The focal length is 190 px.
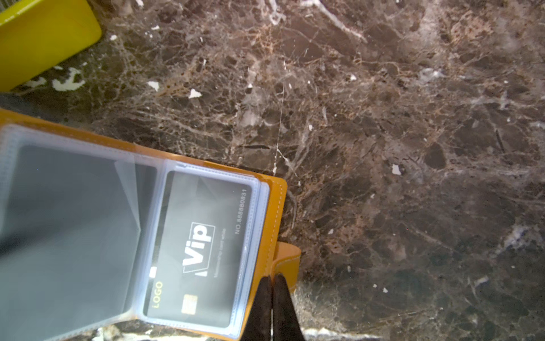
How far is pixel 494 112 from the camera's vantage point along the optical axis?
0.138 metres

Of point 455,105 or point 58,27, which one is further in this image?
point 455,105

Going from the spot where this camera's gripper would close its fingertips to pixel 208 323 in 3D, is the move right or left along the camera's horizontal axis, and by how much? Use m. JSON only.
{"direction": "left", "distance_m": 0.038}

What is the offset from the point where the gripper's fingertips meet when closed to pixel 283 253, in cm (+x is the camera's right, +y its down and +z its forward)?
(0.9, -0.3, 3.2)

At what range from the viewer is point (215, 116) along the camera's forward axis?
132 mm

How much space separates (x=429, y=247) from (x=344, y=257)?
62 millimetres

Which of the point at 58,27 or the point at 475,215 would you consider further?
the point at 475,215

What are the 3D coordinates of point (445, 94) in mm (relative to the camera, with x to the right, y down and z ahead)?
(126, -56, 137)

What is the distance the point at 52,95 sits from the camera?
0.129 metres

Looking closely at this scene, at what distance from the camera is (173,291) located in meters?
0.118

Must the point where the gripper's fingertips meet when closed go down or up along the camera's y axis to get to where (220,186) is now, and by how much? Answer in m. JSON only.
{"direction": "up", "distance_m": 0.045}

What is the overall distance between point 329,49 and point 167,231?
15.7 cm

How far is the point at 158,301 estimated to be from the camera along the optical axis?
0.118 metres

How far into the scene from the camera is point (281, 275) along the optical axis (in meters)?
0.088

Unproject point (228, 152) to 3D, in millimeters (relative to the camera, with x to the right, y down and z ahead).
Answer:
(-29, -16, 132)

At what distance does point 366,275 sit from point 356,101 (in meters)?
0.114

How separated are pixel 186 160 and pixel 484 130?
8.33 inches

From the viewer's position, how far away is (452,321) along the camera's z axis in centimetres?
13.5

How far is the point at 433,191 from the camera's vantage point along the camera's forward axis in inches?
5.35

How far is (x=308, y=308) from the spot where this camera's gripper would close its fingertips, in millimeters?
58

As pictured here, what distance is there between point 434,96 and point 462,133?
3.2cm

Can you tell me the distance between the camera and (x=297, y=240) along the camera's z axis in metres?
0.133

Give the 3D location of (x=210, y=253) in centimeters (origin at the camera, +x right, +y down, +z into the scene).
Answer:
(-3.8, 4.4, 11.9)

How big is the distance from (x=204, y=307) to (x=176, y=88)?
0.136 metres
